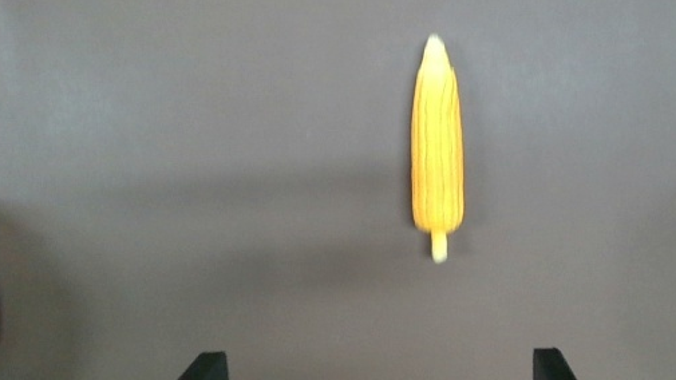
fingers to the corn how far
Roughly is fine. Don't use digits.

thirty-two centimetres

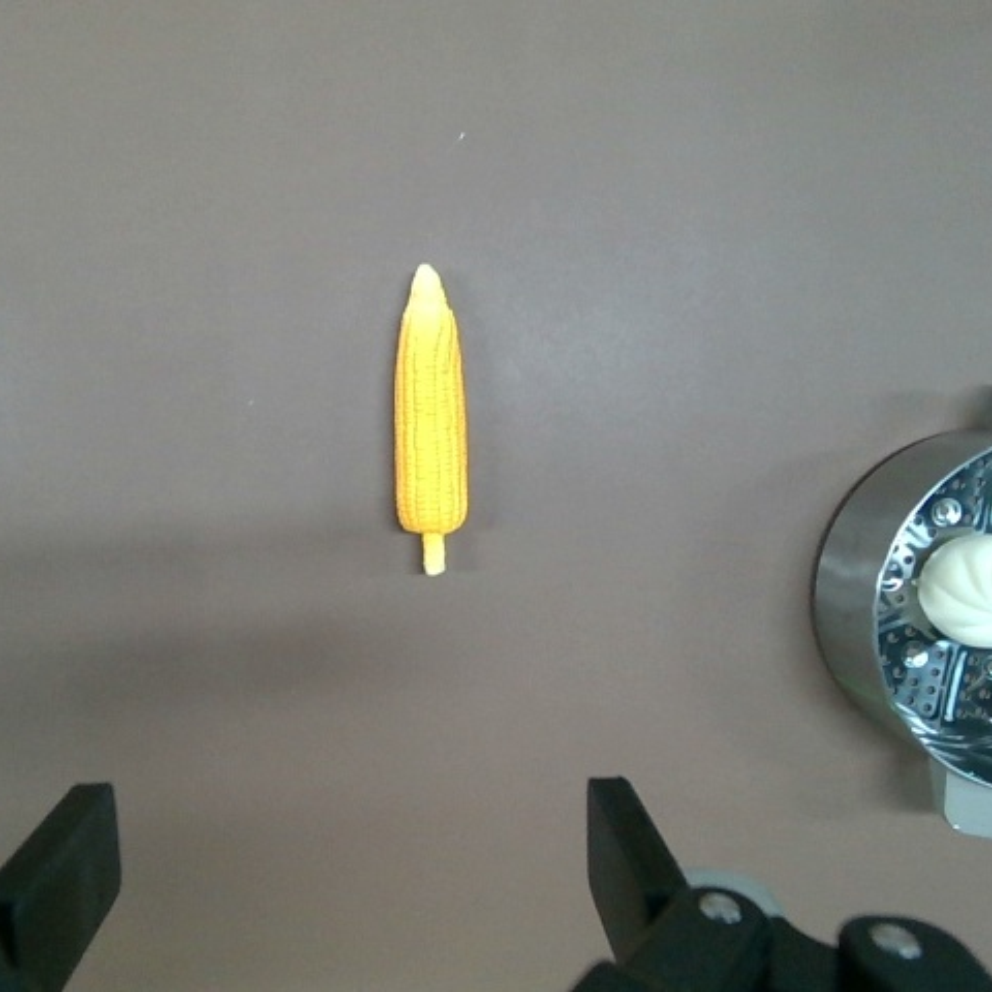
fingers to the corn how far
Roughly is fine. Don't use digits.

thirty-eight centimetres

